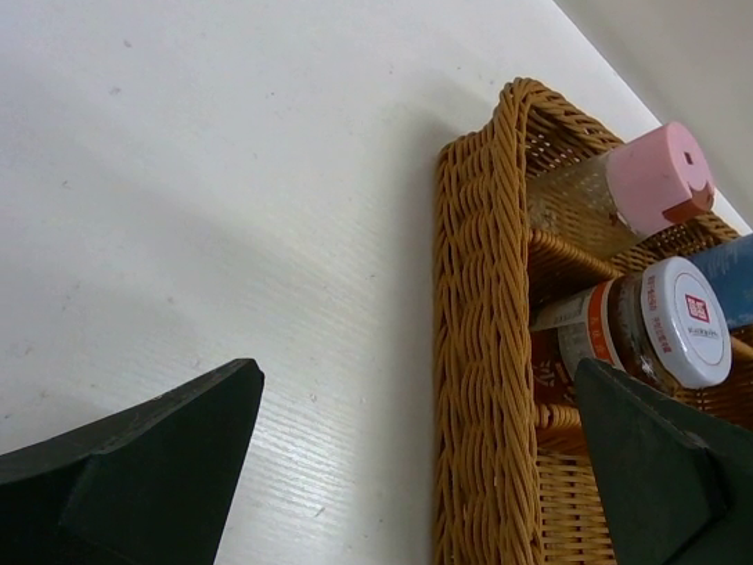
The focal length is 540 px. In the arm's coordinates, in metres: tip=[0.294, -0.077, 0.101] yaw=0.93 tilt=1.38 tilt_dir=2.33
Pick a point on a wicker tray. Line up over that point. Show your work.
Wicker tray: at (523, 562)
Where the gripper would land: (273, 426)
Error right in the image ≈ 0.072 m
Error up in the image ≈ -0.048 m
Image right, in the arm's axes = (cos(yaw), sin(yaw)) = (cos(0.93), sin(0.93)) = (0.598, 0.802)
Image up, in the arm's axes = (-sin(yaw), cos(yaw)) = (-0.802, 0.598)
Move = error right · image right + error up · image up = 0.072 · (0.598, 0.802) + (-0.048) · (-0.802, 0.598) = (0.082, 0.029) m
Goal = tip + move = (0.294, -0.077) + (0.082, 0.029) = (0.376, -0.048) m
Distance to move = √(0.082² + 0.029²) = 0.087 m
Lined up before moving (within 0.02 m)? 0.087 ≥ 0.02, so no
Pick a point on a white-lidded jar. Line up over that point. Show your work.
White-lidded jar: at (654, 323)
Where the gripper would land: (273, 426)
Error right in the image ≈ 0.125 m
Error up in the image ≈ 0.045 m
Image right, in the arm's axes = (cos(yaw), sin(yaw)) = (cos(0.93), sin(0.93)) = (0.598, 0.802)
Image up, in the arm's axes = (-sin(yaw), cos(yaw)) = (-0.802, 0.598)
Move = error right · image right + error up · image up = 0.125 · (0.598, 0.802) + 0.045 · (-0.802, 0.598) = (0.039, 0.127) m
Goal = tip + move = (0.294, -0.077) + (0.039, 0.127) = (0.333, 0.050) m
Distance to move = √(0.039² + 0.127²) = 0.133 m
Lined up before moving (within 0.02 m)? 0.133 ≥ 0.02, so no
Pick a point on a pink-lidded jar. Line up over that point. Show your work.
Pink-lidded jar: at (604, 202)
Where the gripper would land: (273, 426)
Error right in the image ≈ 0.119 m
Error up in the image ≈ 0.113 m
Image right, in the arm's axes = (cos(yaw), sin(yaw)) = (cos(0.93), sin(0.93)) = (0.598, 0.802)
Image up, in the arm's axes = (-sin(yaw), cos(yaw)) = (-0.802, 0.598)
Move = error right · image right + error up · image up = 0.119 · (0.598, 0.802) + 0.113 · (-0.802, 0.598) = (-0.019, 0.163) m
Goal = tip + move = (0.294, -0.077) + (-0.019, 0.163) = (0.275, 0.086) m
Distance to move = √((-0.019)² + 0.163²) = 0.164 m
Lined up before moving (within 0.02 m)? 0.164 ≥ 0.02, so no
